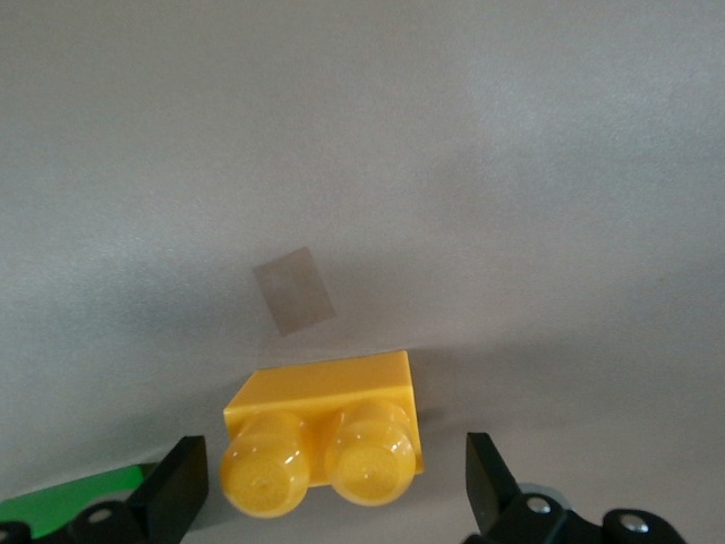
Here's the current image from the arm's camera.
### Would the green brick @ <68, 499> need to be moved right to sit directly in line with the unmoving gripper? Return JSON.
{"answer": true}

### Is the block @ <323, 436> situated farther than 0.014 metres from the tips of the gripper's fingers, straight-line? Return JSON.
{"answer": true}

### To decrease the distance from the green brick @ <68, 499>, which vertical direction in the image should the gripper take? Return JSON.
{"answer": "down"}

